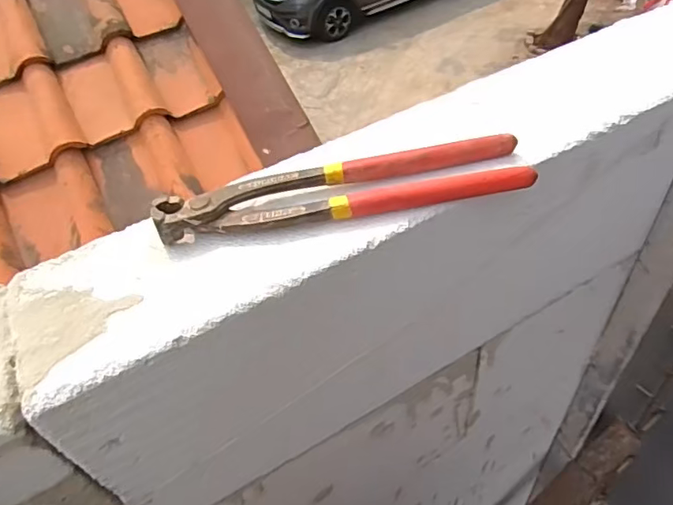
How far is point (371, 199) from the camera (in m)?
0.307
